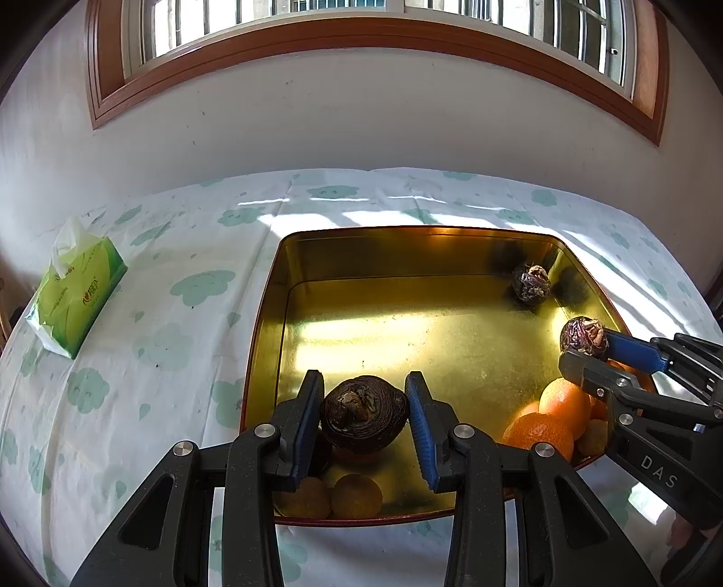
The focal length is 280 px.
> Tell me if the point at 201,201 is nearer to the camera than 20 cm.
no
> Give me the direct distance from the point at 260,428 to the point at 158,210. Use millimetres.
454 mm
